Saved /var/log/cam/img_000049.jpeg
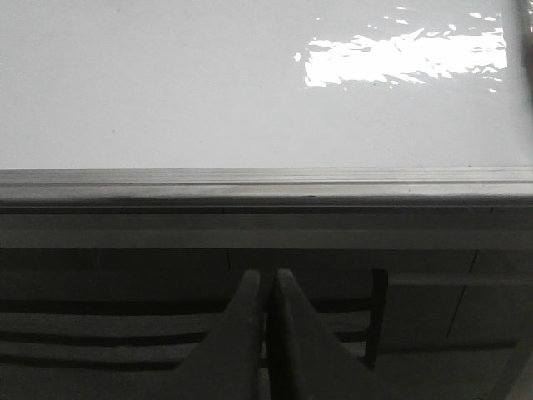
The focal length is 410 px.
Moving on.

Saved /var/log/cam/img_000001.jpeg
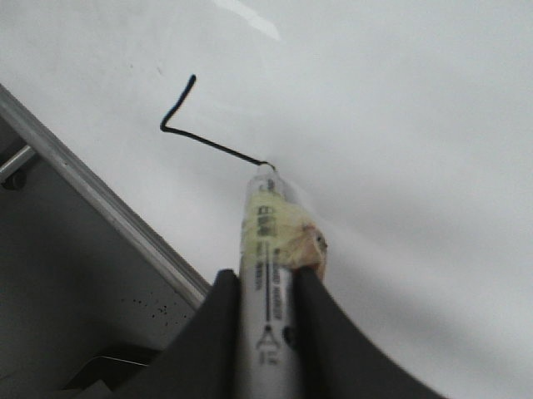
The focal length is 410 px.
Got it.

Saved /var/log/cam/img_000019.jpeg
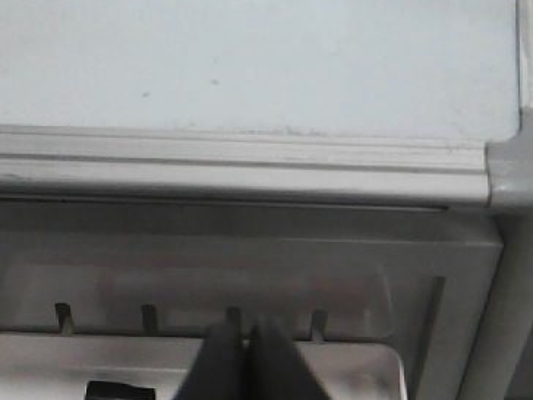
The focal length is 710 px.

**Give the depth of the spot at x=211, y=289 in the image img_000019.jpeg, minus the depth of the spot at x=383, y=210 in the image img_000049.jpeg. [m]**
0.106

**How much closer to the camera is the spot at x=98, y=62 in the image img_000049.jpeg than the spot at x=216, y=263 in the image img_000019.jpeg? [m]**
0.046

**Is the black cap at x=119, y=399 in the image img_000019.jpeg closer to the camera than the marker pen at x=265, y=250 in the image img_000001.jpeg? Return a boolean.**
false

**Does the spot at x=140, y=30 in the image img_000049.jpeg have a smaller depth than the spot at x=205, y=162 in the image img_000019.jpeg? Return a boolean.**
false

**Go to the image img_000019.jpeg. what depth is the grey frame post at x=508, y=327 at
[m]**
0.325

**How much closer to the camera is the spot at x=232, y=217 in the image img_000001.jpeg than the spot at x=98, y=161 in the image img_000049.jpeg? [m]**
0.042

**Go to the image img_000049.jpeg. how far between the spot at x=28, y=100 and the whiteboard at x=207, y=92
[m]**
0.116

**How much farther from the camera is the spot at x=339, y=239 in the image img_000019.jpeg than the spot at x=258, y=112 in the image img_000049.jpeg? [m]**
0.042

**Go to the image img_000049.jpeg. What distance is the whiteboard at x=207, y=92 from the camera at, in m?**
0.258

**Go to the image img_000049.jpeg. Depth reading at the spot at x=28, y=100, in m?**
0.267

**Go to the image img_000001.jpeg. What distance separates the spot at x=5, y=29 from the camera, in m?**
0.273

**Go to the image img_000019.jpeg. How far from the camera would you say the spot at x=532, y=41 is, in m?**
0.233

